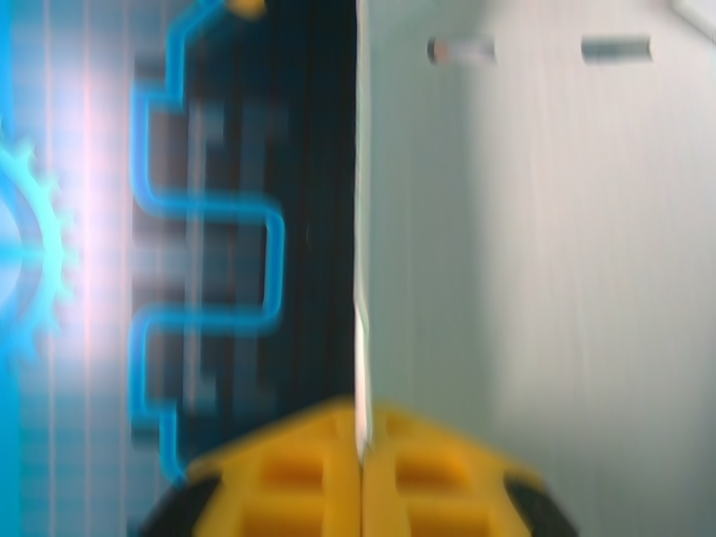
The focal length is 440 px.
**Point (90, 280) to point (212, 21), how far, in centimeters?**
28.1 centimeters

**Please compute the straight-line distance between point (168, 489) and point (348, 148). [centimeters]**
41.0 centimeters

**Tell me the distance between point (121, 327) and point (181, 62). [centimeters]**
27.0 centimeters

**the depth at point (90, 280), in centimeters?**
43.3 centimeters

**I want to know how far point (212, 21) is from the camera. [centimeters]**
41.5 centimeters

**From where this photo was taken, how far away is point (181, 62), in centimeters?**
41.7 centimeters

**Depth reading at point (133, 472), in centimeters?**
46.0 centimeters

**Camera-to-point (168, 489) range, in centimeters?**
46.6 centimeters

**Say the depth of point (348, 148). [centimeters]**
44.1 centimeters

